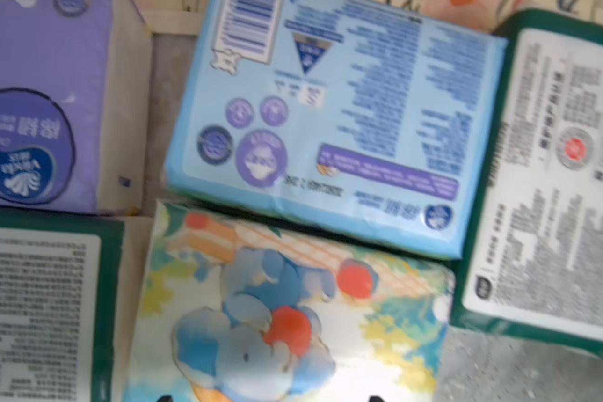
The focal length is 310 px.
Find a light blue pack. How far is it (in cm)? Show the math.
Pixel: (333, 125)
Edges: (190, 72), (484, 149)
Apparent size = sqrt((484 - 190)^2 + (149 - 72)^2) = 304 px
Actual size: about 13.5 cm
Depth = focal length * actual size / apparent size = 310 * 13.5 / 304 = 13.8 cm
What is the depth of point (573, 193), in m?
0.14
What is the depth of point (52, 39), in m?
0.13
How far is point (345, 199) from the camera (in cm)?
14.0
